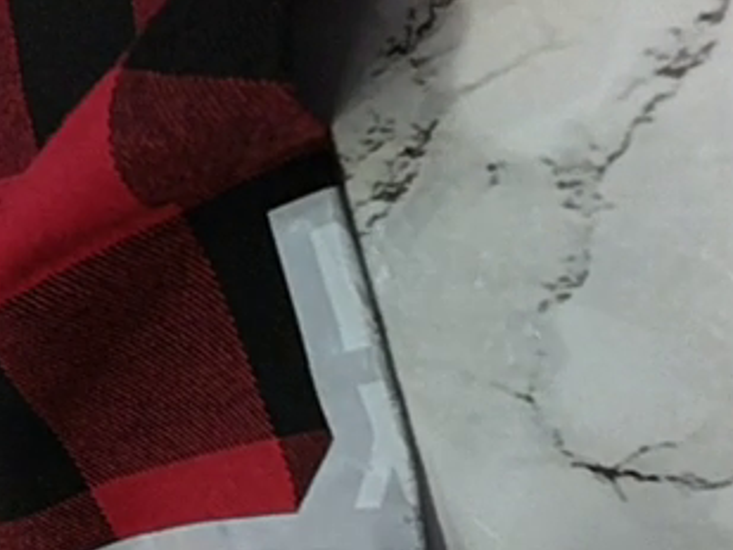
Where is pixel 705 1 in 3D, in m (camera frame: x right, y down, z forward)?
(0.035, -0.029, 0.077)

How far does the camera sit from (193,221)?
115 mm

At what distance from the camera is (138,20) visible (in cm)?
12.3

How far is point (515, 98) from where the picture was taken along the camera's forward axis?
0.093 meters

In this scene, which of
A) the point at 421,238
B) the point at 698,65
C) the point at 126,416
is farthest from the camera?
the point at 126,416

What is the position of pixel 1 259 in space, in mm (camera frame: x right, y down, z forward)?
(-59, -3, 123)

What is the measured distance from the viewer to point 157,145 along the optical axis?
4.09 inches

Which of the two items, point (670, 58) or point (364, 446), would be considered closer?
point (670, 58)

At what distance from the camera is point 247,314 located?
116mm

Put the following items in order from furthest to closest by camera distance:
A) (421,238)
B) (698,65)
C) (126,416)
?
(126,416) > (421,238) > (698,65)

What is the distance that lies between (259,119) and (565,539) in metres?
0.064

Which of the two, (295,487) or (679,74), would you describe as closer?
(679,74)

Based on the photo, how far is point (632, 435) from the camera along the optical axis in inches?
3.43

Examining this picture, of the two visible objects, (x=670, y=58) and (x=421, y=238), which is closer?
(x=670, y=58)

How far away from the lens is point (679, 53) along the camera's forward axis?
0.262 feet

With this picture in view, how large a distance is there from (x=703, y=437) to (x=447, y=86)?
5.1cm

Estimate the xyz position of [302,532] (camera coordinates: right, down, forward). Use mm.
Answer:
(-10, 38, 116)

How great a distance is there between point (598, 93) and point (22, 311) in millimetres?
95

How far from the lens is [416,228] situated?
103 mm

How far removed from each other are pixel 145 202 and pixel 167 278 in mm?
13

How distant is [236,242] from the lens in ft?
0.375

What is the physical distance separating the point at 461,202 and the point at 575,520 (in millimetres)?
41
